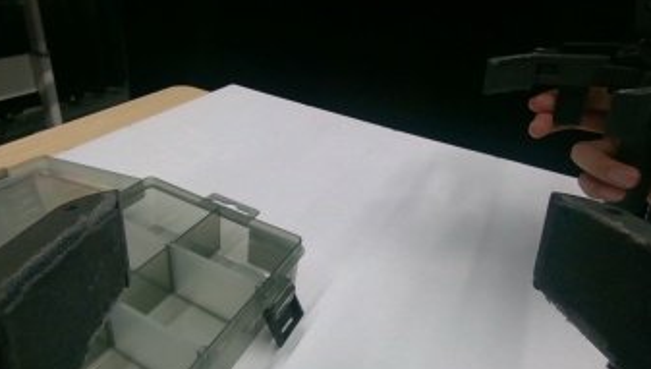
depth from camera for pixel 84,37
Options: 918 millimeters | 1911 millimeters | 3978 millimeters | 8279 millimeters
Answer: 1911 millimeters
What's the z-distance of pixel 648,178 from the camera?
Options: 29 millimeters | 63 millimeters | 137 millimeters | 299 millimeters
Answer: 299 millimeters
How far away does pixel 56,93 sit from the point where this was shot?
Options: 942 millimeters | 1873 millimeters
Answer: 1873 millimeters
